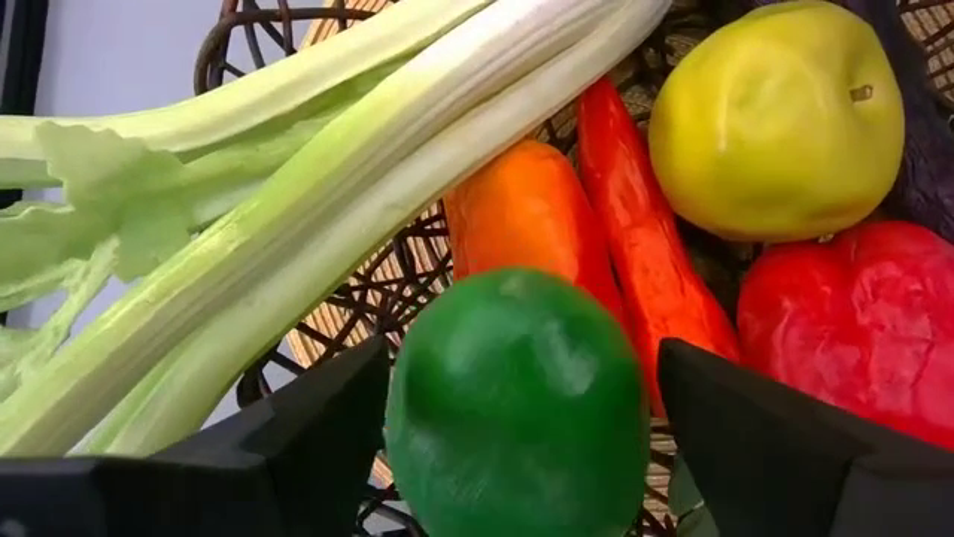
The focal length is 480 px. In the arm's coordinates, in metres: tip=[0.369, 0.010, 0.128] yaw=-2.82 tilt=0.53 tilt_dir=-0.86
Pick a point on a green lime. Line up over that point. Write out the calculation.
Green lime: at (513, 403)
Spot straight below the gripper: (525, 357)
Gap right in the image ≈ -0.001 m
Gap up in the image ≈ -0.009 m
Image right, in the arm's axes = (cos(yaw), sin(yaw)) = (cos(-2.82), sin(-2.82)) = (-0.949, -0.316)
Image up, in the arm's axes = (-sin(yaw), cos(yaw)) = (0.316, -0.949)
Move = gap right × image right + gap up × image up = -0.001 × (-0.949, -0.316) + (-0.009) × (0.316, -0.949) = (-0.002, 0.009) m
Goal = tip + move = (0.369, 0.010) + (-0.002, 0.009) = (0.367, 0.019) m
Distance to move = √((-0.002)² + 0.009²) = 0.009 m
Lined up to begin with (within 0.02 m)? 0.009 < 0.02, so yes
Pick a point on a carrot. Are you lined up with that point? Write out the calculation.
Carrot: at (520, 209)
Spot straight below the gripper: (525, 357)
Gap right in the image ≈ -0.007 m
Gap up in the image ≈ 0.048 m
Image right, in the arm's axes = (cos(yaw), sin(yaw)) = (cos(-2.82), sin(-2.82)) = (-0.949, -0.316)
Image up, in the arm's axes = (-sin(yaw), cos(yaw)) = (0.316, -0.949)
Move = gap right × image right + gap up × image up = -0.007 × (-0.949, -0.316) + 0.048 × (0.316, -0.949) = (0.022, -0.043) m
Goal = tip + move = (0.369, 0.010) + (0.022, -0.043) = (0.391, -0.033) m
Distance to move = √(0.022² + (-0.043)²) = 0.048 m
Lined up (within 0.02 m)? 0.048 ≥ 0.02, so no
